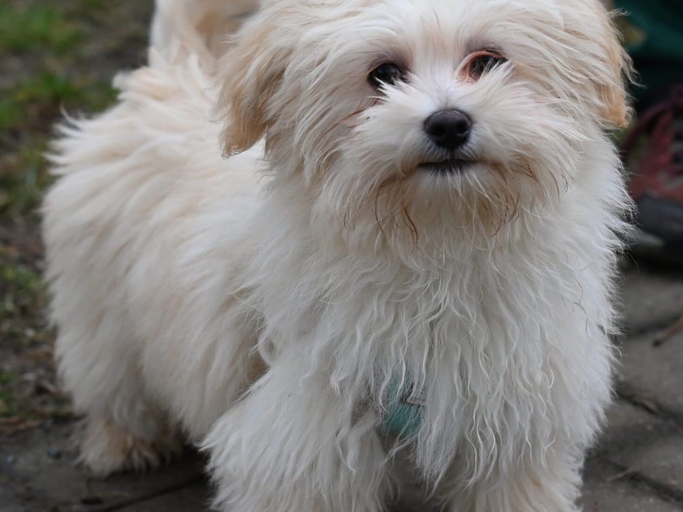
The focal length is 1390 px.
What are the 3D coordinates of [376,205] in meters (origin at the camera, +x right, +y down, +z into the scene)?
(0.05, -0.07, 2.00)

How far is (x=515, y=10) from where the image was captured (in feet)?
6.54

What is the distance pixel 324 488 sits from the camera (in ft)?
6.98

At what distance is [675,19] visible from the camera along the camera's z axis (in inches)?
141

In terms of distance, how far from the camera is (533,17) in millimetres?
2014

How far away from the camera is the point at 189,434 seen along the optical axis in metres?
2.61

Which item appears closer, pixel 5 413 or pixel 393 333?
pixel 393 333

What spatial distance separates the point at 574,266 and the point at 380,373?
0.35 m

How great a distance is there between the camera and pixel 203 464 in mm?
2868

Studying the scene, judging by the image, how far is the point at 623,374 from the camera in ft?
9.93

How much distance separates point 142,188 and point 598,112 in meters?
0.89

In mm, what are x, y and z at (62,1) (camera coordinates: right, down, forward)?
(-1026, -936, 5132)

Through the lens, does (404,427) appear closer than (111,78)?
Yes

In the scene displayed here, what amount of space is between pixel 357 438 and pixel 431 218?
0.37 meters

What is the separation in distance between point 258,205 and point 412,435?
1.48 feet

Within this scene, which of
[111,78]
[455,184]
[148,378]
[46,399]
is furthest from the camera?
[111,78]

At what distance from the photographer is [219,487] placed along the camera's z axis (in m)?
2.32

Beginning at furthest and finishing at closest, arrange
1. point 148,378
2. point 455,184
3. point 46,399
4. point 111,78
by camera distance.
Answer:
1. point 111,78
2. point 46,399
3. point 148,378
4. point 455,184

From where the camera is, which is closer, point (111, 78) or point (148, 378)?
point (148, 378)

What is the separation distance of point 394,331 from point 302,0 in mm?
517

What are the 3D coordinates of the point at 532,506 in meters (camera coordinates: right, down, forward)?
(0.32, 0.42, 2.33)

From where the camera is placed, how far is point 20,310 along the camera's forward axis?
11.3ft

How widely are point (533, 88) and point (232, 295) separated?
598 mm
